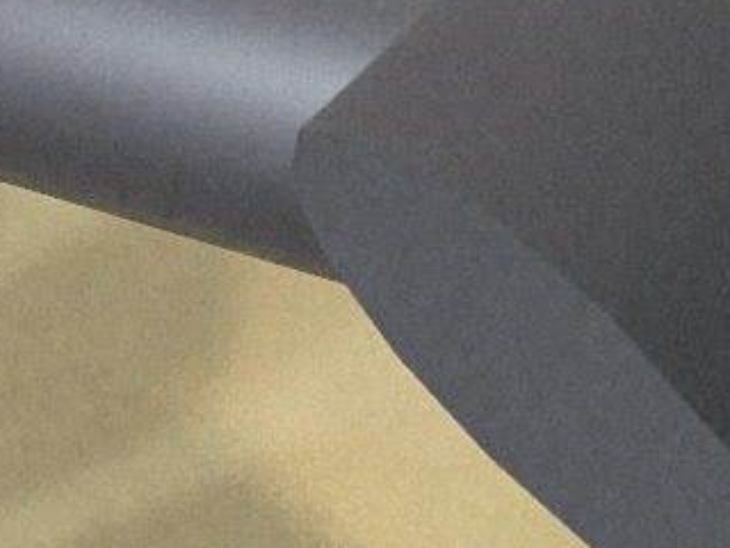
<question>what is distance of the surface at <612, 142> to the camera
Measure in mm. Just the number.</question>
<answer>309</answer>
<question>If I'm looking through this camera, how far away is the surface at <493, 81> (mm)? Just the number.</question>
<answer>321</answer>
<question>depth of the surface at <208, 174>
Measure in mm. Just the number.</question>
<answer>393</answer>
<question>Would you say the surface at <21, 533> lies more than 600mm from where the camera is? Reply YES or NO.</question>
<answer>YES</answer>
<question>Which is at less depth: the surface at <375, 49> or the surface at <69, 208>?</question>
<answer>surface at <375, 49></answer>
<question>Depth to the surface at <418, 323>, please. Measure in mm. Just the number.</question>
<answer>374</answer>
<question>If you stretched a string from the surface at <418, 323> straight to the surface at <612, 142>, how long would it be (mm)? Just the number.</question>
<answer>74</answer>
